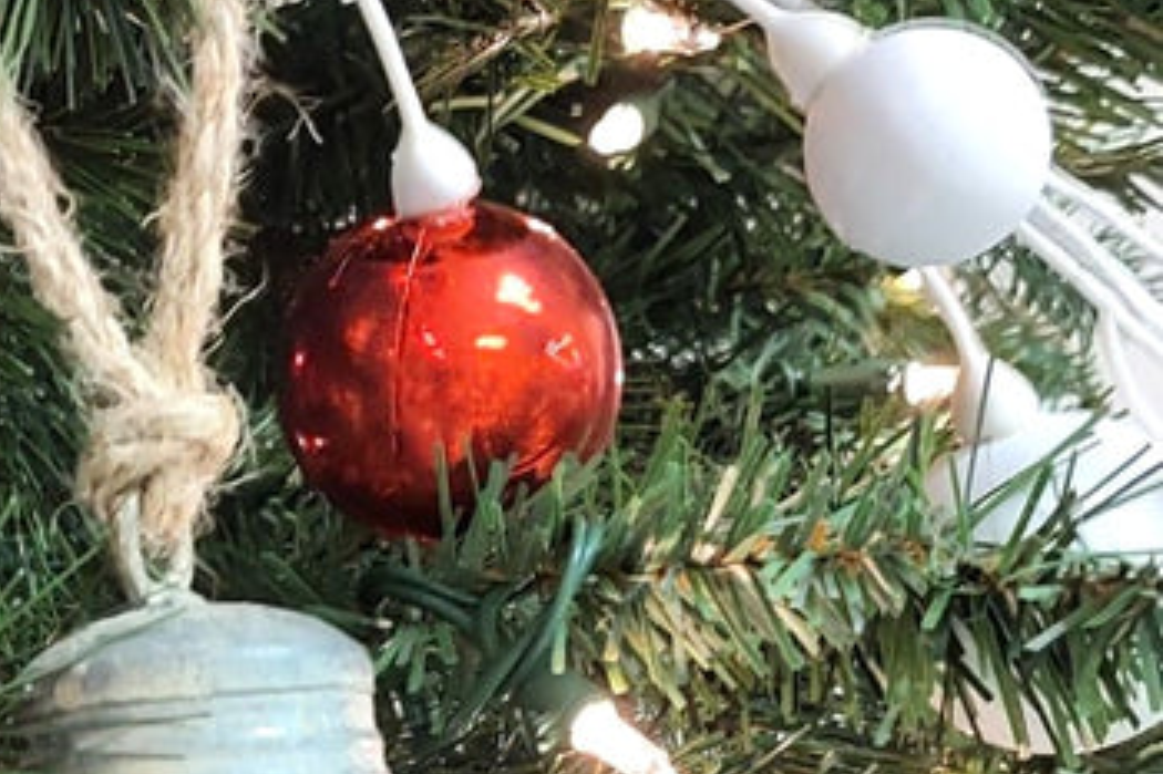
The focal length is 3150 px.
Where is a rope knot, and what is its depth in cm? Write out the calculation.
Position in the image: (157, 460)
Opposite edges: (98, 513), (230, 396)
Span in pixels = sqrt((230 - 98)^2 + (513 - 396)^2) = 176 px
Actual span: about 1.8 cm
Distance from the camera = focal length * actual span / span in pixels = 3150 * 1.8 / 176 = 32.2 cm
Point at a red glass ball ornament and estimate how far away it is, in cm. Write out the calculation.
Position in the image: (446, 363)
Opposite edges: (287, 436), (603, 290)
Span in pixels = sqrt((603 - 287)^2 + (436 - 290)^2) = 348 px
Actual span: about 4.1 cm
Distance from the camera = focal length * actual span / span in pixels = 3150 * 4.1 / 348 = 37.1 cm
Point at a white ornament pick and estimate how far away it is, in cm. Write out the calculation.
Position in the image: (928, 144)
Opposite edges: (812, 194), (1041, 91)
Span in pixels = sqrt((1041 - 812)^2 + (194 - 91)^2) = 251 px
Actual span: about 2.8 cm
Distance from the camera = focal length * actual span / span in pixels = 3150 * 2.8 / 251 = 35.1 cm
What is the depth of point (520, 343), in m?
0.365
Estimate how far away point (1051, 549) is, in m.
0.363
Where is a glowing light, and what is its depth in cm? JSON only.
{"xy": [623, 749], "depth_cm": 40.5}
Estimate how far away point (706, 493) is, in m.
0.365
